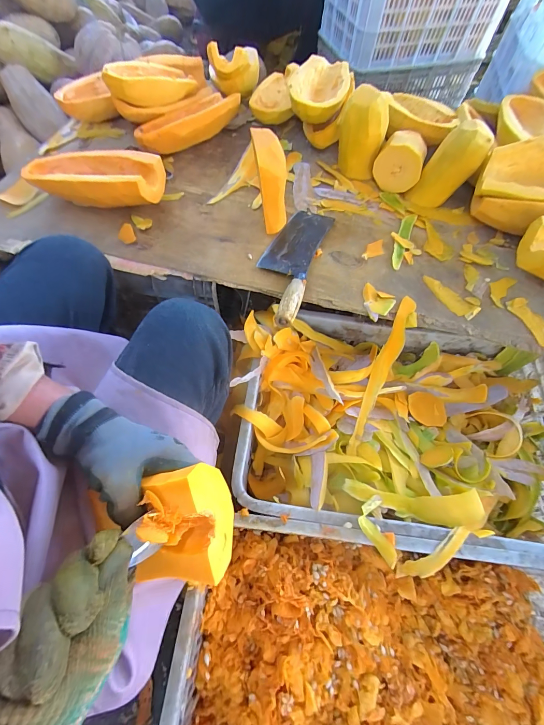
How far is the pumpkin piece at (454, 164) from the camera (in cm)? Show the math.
Endpoints: (484, 123), (417, 207)
Actual size ≈ 19.6 cm
Size in pixels = √((484 − 417)² + (207 − 123)²) = 107 px
Focal length ≈ 320 px
Distance from the camera = focal length × actual size ÷ size in pixels = 320 × 19.6 ÷ 107 = 58.6 cm
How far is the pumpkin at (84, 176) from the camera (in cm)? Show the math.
Endpoints: (21, 177), (166, 177)
Actual size ≈ 26.4 cm
Size in pixels = 166 − 21 = 145 px
Distance from the camera = focal length × actual size ÷ size in pixels = 320 × 26.4 ÷ 145 = 58.3 cm
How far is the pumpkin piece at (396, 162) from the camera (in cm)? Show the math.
Endpoints: (399, 130), (399, 193)
Actual size ≈ 12.1 cm
Size in pixels = 193 − 130 = 63 px
Distance from the camera = focal length × actual size ÷ size in pixels = 320 × 12.1 ÷ 63 = 61.5 cm
